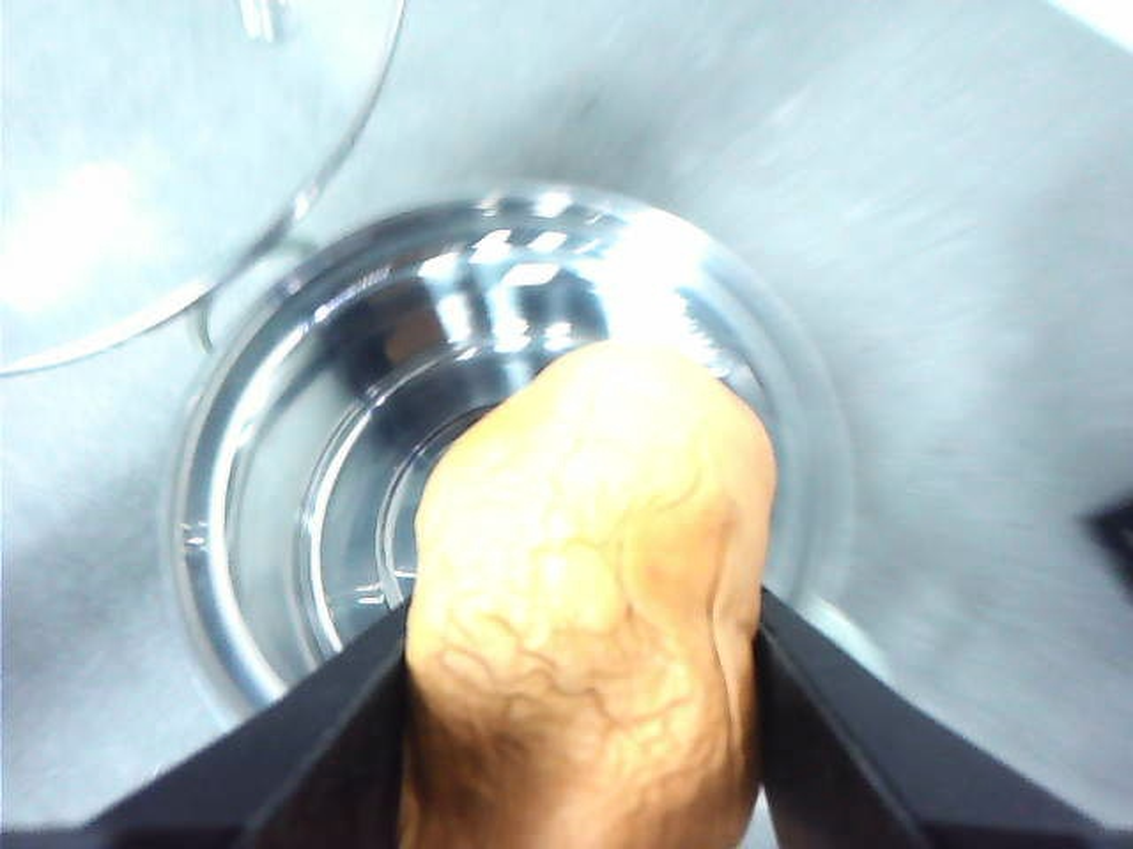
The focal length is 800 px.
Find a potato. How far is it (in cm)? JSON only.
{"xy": [593, 566], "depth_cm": 9.5}
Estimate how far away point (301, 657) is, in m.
0.316
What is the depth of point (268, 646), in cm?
29.1
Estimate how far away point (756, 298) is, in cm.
30.0
